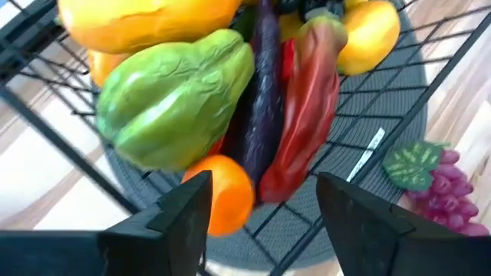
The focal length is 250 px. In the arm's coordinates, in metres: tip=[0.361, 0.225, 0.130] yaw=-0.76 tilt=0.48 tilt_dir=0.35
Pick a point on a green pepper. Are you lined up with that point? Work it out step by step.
Green pepper: pixel (173, 100)
Spot straight below the gripper: (251, 178)
Offset right in the picture ~ -0.042 m
Offset up in the picture ~ 0.037 m
Picture right, in the arm's axes = (cos(yaw), sin(yaw)) = (cos(-0.76), sin(-0.76)) = (0.725, -0.689)
Picture up, in the arm's axes = (-sin(yaw), cos(yaw)) = (0.689, 0.725)
Move = offset right * picture right + offset up * picture up = -0.042 * (0.725, -0.689) + 0.037 * (0.689, 0.725) = (-0.005, 0.056) m
Target = tip + move = (0.361, 0.225) + (-0.005, 0.056) = (0.356, 0.281) m
Length of the move = sqrt((-0.005)**2 + 0.056**2) = 0.056 m
Lined up (within 0.02 m)? 0.056 >= 0.02, so no
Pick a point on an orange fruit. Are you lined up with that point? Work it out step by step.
Orange fruit: pixel (225, 191)
Spot straight below the gripper: (251, 178)
Offset right in the picture ~ -0.016 m
Offset up in the picture ~ -0.006 m
Picture right, in the arm's axes = (cos(yaw), sin(yaw)) = (cos(-0.76), sin(-0.76)) = (0.725, -0.689)
Picture up, in the arm's axes = (-sin(yaw), cos(yaw)) = (0.689, 0.725)
Move = offset right * picture right + offset up * picture up = -0.016 * (0.725, -0.689) + (-0.006) * (0.689, 0.725) = (-0.016, 0.007) m
Target = tip + move = (0.361, 0.225) + (-0.016, 0.007) = (0.345, 0.232) m
Length of the move = sqrt((-0.016)**2 + 0.007**2) = 0.017 m
Lined up (within 0.02 m)? 0.017 < 0.02, so yes
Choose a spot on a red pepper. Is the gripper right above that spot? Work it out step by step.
Red pepper: pixel (302, 107)
Spot straight below the gripper: (251, 178)
Offset right in the picture ~ 0.029 m
Offset up in the picture ~ 0.040 m
Picture right, in the arm's axes = (cos(yaw), sin(yaw)) = (cos(-0.76), sin(-0.76)) = (0.725, -0.689)
Picture up, in the arm's axes = (-sin(yaw), cos(yaw)) = (0.689, 0.725)
Move = offset right * picture right + offset up * picture up = 0.029 * (0.725, -0.689) + 0.040 * (0.689, 0.725) = (0.049, 0.009) m
Target = tip + move = (0.361, 0.225) + (0.049, 0.009) = (0.410, 0.234) m
Length of the move = sqrt(0.049**2 + 0.009**2) = 0.050 m
Lined up (within 0.02 m)? 0.050 >= 0.02, so no
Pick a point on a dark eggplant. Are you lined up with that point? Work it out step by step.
Dark eggplant: pixel (261, 115)
Spot straight below the gripper: (251, 178)
Offset right in the picture ~ 0.011 m
Offset up in the picture ~ 0.039 m
Picture right, in the arm's axes = (cos(yaw), sin(yaw)) = (cos(-0.76), sin(-0.76)) = (0.725, -0.689)
Picture up, in the arm's axes = (-sin(yaw), cos(yaw)) = (0.689, 0.725)
Move = offset right * picture right + offset up * picture up = 0.011 * (0.725, -0.689) + 0.039 * (0.689, 0.725) = (0.035, 0.021) m
Target = tip + move = (0.361, 0.225) + (0.035, 0.021) = (0.396, 0.246) m
Length of the move = sqrt(0.035**2 + 0.021**2) = 0.041 m
Lined up (within 0.02 m)? 0.041 >= 0.02, so no
